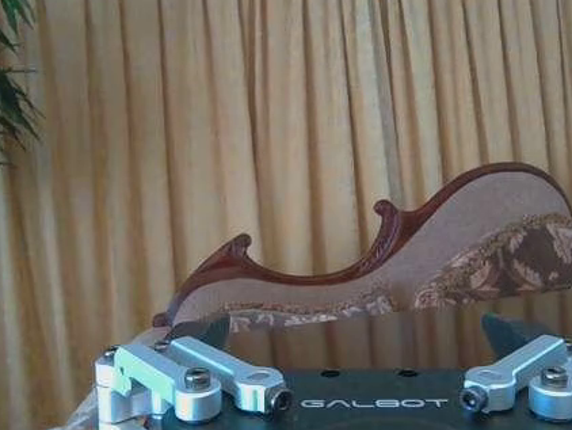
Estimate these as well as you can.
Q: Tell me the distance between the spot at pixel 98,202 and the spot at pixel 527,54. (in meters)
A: ~2.2 m.
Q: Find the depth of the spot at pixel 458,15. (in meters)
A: ~2.7 m.
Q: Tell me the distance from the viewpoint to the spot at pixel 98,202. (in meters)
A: ~2.5 m.
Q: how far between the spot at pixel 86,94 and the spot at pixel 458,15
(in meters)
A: ~1.9 m.
